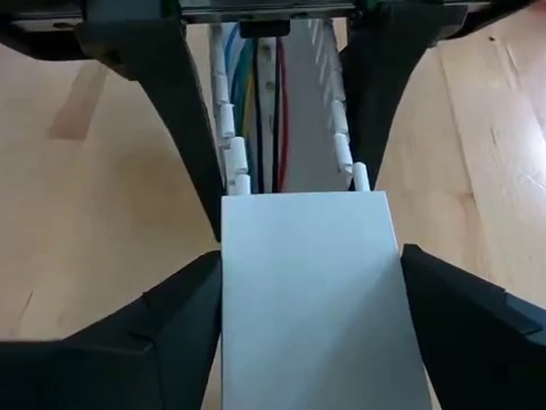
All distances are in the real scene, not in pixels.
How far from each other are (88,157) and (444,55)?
187 millimetres

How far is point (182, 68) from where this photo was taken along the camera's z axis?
0.10m

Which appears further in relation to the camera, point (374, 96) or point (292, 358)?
point (374, 96)

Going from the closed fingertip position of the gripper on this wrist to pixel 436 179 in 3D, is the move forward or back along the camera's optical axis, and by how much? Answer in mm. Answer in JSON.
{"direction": "forward", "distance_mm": 56}

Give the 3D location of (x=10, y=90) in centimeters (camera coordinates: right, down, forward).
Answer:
(-12.7, -5.5, 18.3)

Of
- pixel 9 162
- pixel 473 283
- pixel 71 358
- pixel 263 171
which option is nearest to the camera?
pixel 71 358

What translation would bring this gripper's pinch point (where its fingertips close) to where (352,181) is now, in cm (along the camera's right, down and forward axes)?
(1.1, -2.7, 1.3)

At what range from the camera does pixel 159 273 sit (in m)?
0.15

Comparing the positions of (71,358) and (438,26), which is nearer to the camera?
(71,358)

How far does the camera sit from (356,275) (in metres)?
0.10

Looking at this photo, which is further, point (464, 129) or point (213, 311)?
point (464, 129)

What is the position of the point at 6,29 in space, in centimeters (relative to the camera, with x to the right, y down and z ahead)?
(-7.6, -5.0, 10.8)

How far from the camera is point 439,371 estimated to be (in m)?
0.09

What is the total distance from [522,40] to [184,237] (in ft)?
0.69

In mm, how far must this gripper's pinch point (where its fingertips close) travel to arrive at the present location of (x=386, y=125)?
51

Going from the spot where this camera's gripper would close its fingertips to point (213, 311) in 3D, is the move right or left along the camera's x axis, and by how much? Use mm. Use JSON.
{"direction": "left", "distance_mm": 30}

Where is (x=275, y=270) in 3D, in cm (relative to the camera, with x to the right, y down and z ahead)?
(0.1, 1.7, 9.6)

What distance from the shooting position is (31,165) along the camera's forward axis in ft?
0.55

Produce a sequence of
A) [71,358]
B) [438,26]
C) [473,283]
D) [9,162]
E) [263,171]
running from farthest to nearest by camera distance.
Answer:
1. [9,162]
2. [263,171]
3. [438,26]
4. [473,283]
5. [71,358]

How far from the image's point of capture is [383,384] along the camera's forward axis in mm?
85

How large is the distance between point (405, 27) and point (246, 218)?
0.07 metres

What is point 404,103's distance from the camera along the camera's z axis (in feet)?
0.60

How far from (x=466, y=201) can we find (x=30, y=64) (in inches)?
8.72

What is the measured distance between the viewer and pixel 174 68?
0.324 feet

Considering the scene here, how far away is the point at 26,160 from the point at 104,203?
43 mm

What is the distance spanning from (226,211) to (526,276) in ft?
0.42

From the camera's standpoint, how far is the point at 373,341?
0.09 metres
